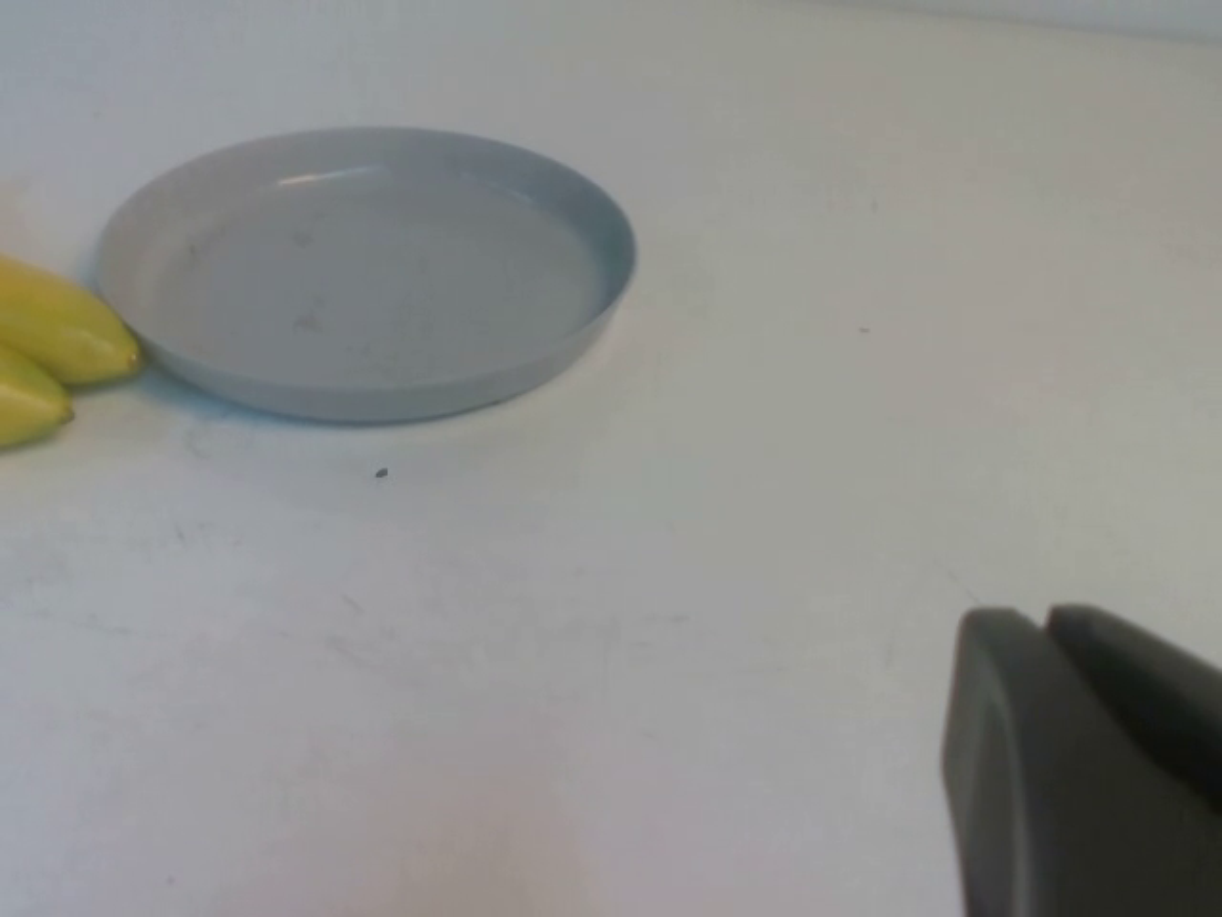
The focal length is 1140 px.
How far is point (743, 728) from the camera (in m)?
0.30
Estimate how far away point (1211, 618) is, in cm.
34.6
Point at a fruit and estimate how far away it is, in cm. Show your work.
Location: (52, 319)
Edges: (37, 361), (83, 289)
Size in pixels = sqrt((83 - 37)^2 + (361 - 289)^2) = 85 px
True size: about 3.0 cm
Distance = focal length * true size / size in pixels = 1140 * 3.0 / 85 = 40.2 cm
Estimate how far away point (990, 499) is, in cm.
38.0
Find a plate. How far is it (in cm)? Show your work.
Location: (354, 276)
Edges: (98, 275), (629, 275)
Size in pixels = 629 - 98 = 531 px
True size: about 19.5 cm
Distance = focal length * true size / size in pixels = 1140 * 19.5 / 531 = 41.9 cm
